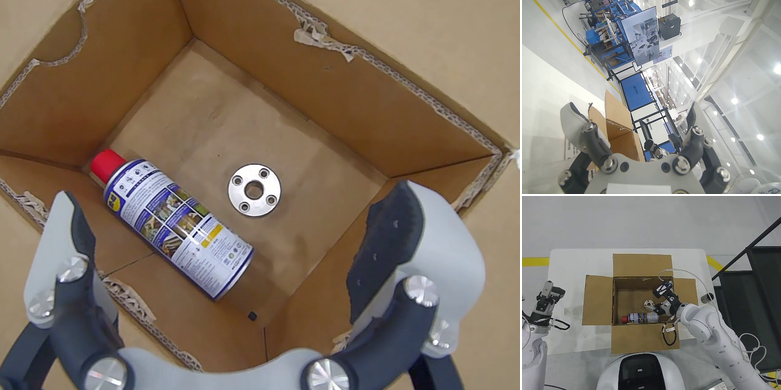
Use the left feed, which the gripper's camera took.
the spray can seen at x=180, y=226 longest dimension (centimetres): 19
grip width for the spray can seen at x=180, y=226 (centimetres): 6
